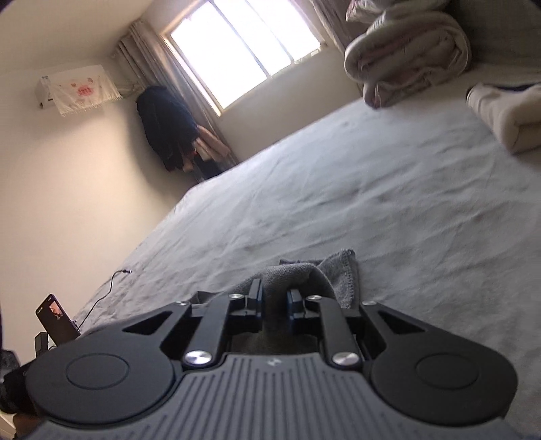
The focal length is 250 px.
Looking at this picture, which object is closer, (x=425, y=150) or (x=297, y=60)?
(x=425, y=150)

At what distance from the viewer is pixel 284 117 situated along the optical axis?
2.266 m

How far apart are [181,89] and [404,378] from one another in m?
2.820

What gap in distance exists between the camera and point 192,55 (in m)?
2.179

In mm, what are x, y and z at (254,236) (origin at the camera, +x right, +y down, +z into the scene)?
(-35, 22, 493)

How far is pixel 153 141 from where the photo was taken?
7.439 ft

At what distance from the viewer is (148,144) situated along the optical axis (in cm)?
232.4

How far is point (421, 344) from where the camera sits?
0.058 metres

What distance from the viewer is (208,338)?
0.220ft

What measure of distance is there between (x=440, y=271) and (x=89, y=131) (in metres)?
2.532

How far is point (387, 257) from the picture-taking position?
241 millimetres

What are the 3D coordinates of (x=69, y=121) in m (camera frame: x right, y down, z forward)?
(-1.789, -0.914, 1.526)

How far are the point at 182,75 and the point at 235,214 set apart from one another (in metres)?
2.342

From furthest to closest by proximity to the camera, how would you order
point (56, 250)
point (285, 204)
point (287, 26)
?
point (287, 26)
point (56, 250)
point (285, 204)

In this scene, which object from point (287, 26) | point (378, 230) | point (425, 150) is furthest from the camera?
point (287, 26)

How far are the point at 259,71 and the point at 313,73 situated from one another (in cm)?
56.6

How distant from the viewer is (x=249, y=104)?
7.503ft

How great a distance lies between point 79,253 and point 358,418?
2007mm

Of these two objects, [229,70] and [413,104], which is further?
[229,70]

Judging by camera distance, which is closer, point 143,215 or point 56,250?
point 56,250

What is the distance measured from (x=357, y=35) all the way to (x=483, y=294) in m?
2.276

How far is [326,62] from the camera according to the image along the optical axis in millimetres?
1888

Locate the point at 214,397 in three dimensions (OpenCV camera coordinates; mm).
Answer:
(-13, 38, 45)
